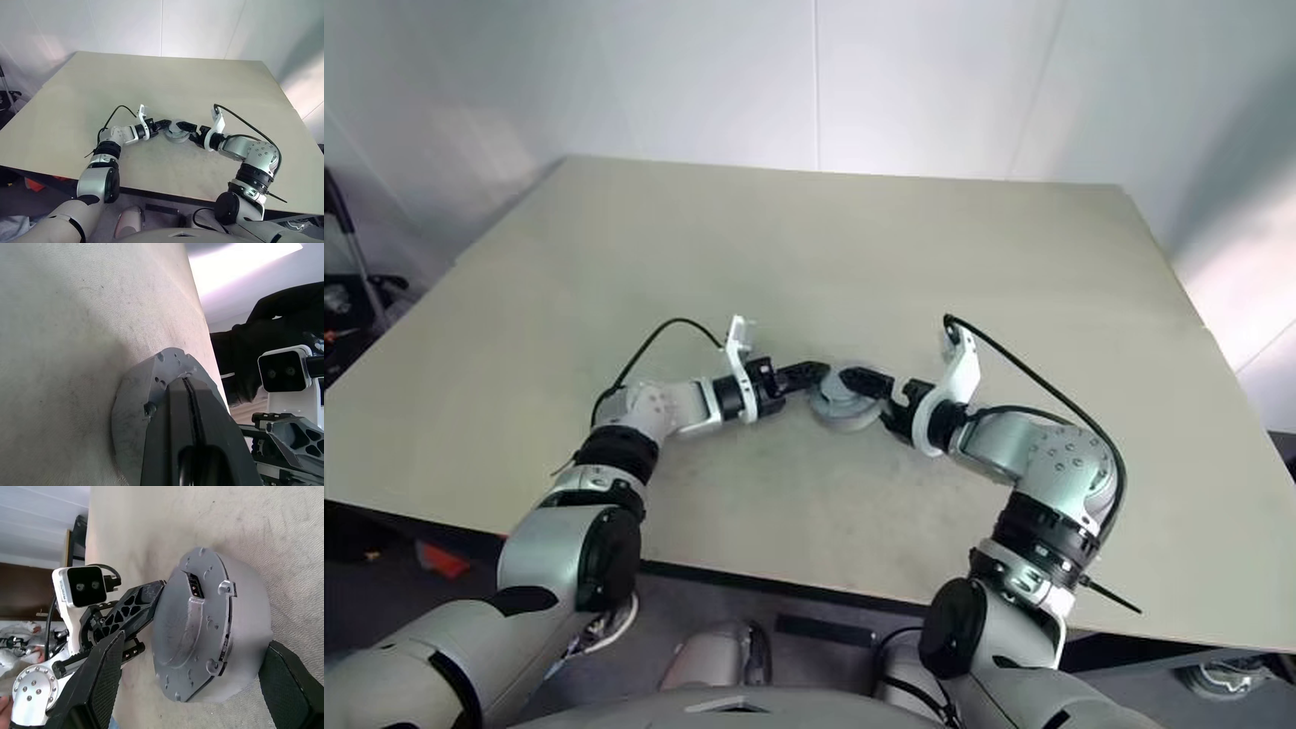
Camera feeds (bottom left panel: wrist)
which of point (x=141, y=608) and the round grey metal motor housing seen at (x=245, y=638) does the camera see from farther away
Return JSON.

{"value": "point (x=141, y=608)"}

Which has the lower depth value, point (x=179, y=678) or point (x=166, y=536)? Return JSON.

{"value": "point (x=179, y=678)"}

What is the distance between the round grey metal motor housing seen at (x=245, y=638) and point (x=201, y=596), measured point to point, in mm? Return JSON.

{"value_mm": 27}

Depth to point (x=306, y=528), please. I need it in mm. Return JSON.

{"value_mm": 98}

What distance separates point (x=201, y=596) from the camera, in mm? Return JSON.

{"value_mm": 94}

